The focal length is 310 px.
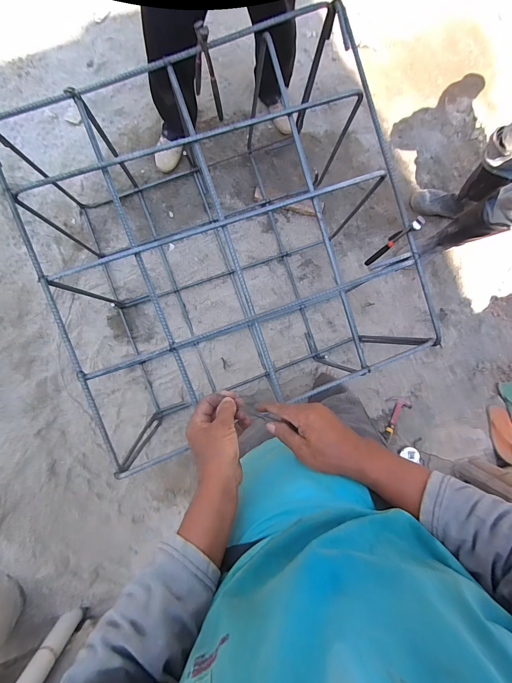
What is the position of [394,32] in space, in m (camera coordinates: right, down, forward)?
(0.543, -1.216, 1.202)

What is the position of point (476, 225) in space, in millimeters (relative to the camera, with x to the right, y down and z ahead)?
(738, -389, 1023)

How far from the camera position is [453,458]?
1092 mm

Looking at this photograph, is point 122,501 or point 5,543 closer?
point 5,543

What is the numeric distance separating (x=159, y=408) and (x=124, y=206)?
754 mm

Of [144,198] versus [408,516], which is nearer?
[408,516]

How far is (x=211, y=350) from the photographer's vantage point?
3.888 ft

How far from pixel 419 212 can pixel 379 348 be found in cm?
56.0

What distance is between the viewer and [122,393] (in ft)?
3.786

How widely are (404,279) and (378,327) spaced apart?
219mm

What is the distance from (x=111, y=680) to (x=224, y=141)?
1.363 meters

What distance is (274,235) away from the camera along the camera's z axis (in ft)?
3.897

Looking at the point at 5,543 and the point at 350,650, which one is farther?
the point at 5,543

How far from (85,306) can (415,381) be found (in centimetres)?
131.2

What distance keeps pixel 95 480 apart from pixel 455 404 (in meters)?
1.382

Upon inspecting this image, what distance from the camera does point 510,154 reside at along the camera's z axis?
799 millimetres

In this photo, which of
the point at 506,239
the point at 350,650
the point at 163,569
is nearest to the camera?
the point at 350,650

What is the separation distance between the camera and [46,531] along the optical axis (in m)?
0.942

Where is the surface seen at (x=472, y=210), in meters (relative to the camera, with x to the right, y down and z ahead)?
(0.711, -0.431, 1.004)

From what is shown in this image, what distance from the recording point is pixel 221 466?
358 mm

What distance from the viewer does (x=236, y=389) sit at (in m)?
1.168

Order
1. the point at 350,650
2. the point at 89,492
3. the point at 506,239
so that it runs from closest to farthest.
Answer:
the point at 350,650
the point at 89,492
the point at 506,239

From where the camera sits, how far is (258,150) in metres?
1.168
